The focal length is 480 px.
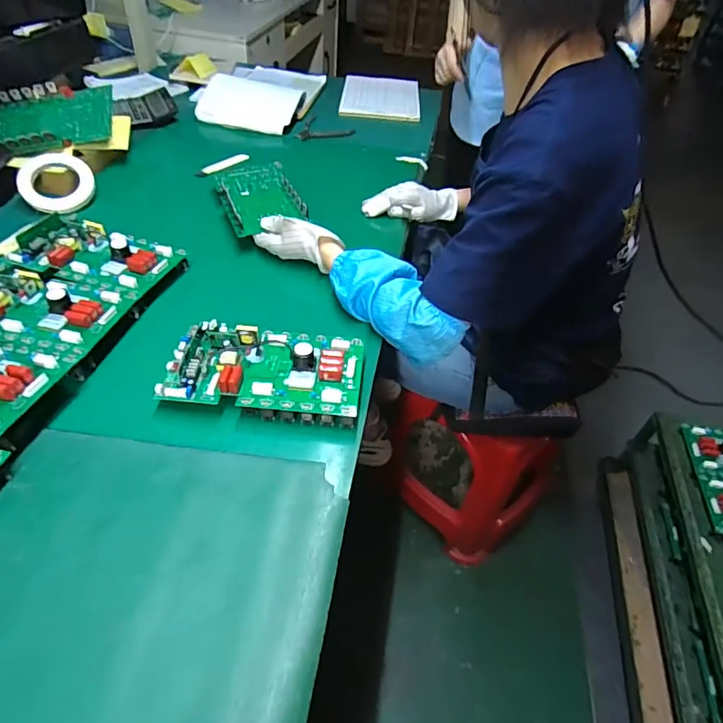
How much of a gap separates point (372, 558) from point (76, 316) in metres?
0.837

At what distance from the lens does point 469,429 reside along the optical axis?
89.0 centimetres

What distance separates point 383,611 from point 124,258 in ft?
2.899

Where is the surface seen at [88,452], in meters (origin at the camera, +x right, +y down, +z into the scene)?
(-0.288, 0.096, 0.504)

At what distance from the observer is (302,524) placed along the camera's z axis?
0.467 m

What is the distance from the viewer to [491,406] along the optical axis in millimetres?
832

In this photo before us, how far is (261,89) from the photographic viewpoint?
44.54 inches

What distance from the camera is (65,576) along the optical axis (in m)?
0.420

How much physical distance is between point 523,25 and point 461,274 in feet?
0.868

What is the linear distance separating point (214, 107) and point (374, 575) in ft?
3.736

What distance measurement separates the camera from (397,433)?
3.772 feet

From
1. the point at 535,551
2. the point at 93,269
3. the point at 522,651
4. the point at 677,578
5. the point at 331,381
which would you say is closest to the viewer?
the point at 331,381

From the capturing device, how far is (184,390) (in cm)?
54.0

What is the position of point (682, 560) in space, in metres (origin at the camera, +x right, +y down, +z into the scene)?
(0.622, 0.385, 0.929)

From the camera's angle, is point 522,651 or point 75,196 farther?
point 522,651

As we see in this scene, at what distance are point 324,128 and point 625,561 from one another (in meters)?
1.200

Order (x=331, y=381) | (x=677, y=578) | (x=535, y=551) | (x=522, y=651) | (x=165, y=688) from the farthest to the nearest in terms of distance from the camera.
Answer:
(x=535, y=551), (x=522, y=651), (x=677, y=578), (x=331, y=381), (x=165, y=688)

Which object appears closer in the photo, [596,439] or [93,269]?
[93,269]

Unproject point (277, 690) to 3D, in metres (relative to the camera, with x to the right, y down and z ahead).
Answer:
(-0.065, 0.257, 0.374)

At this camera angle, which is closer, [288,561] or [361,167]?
[288,561]

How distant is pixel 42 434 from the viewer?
514 mm

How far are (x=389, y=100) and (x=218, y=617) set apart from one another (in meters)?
1.249

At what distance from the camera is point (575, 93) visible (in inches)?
20.40
